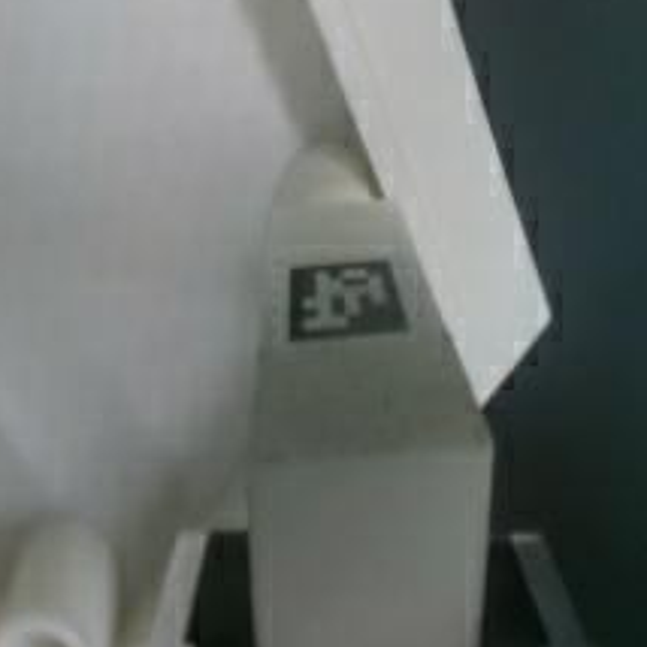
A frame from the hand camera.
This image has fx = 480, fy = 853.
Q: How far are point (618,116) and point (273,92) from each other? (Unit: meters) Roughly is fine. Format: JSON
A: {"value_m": 0.11}
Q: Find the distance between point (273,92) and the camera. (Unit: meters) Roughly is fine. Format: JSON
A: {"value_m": 0.14}
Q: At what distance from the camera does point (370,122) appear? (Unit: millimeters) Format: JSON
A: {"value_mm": 118}
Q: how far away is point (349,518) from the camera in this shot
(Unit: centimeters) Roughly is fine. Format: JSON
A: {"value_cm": 6}
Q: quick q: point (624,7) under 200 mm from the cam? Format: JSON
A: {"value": true}
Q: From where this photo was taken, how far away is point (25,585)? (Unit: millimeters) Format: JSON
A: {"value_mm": 156}
